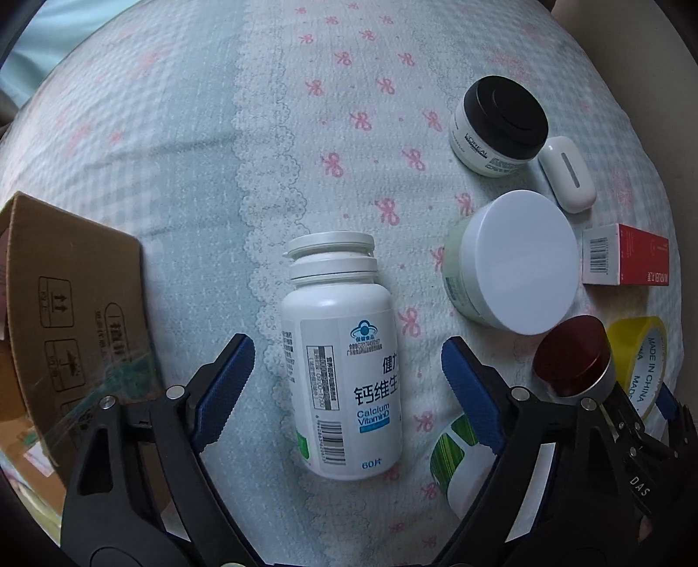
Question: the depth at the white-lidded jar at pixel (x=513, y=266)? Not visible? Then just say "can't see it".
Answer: Estimated at 0.092 m.

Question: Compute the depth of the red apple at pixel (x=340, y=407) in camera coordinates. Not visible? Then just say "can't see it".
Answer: can't see it

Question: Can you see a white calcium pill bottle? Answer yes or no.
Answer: yes

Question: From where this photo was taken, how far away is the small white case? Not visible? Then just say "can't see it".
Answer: The small white case sits about 0.121 m away.

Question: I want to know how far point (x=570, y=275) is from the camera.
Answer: I'd estimate 0.091 m.

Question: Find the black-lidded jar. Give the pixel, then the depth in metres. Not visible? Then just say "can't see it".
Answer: (x=500, y=124), 0.101 m

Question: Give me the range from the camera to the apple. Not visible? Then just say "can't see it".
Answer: can't see it

